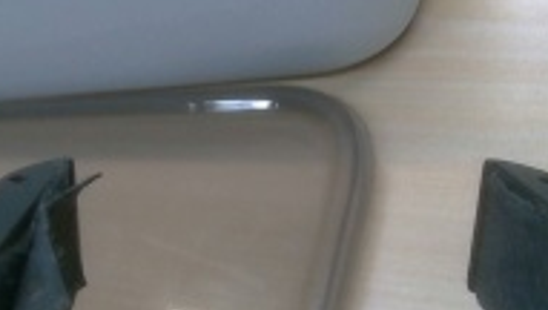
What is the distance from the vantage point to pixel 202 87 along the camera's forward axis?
23.0cm

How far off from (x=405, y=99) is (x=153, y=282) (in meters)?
0.094

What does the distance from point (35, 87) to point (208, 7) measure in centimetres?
11.0

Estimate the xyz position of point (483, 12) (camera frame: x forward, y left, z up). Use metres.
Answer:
(0.203, -0.066, 0.045)

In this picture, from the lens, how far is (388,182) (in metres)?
0.178

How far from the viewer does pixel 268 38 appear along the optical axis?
196 millimetres

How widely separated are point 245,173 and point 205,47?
0.149 ft

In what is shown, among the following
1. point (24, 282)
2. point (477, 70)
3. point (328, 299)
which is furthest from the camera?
point (477, 70)

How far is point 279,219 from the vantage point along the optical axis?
18.3cm

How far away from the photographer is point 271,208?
0.613 ft

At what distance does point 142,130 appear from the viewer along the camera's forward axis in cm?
22.8

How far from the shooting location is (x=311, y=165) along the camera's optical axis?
19.1 centimetres

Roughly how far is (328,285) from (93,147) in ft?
0.368

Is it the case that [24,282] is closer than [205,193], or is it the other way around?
[24,282]

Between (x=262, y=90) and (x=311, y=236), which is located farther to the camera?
(x=262, y=90)

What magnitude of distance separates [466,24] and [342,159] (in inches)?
2.37

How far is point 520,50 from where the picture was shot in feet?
0.621

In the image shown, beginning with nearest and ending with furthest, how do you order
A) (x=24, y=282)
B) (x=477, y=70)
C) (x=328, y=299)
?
(x=24, y=282) < (x=328, y=299) < (x=477, y=70)

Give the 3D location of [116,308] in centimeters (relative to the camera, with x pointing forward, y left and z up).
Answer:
(18.5, 4.8, -4.6)

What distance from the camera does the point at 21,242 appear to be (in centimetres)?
7.6

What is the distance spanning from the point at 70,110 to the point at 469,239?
0.545ft

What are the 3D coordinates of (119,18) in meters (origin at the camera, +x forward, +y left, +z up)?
(0.205, 0.052, 0.046)

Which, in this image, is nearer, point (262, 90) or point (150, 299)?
point (150, 299)
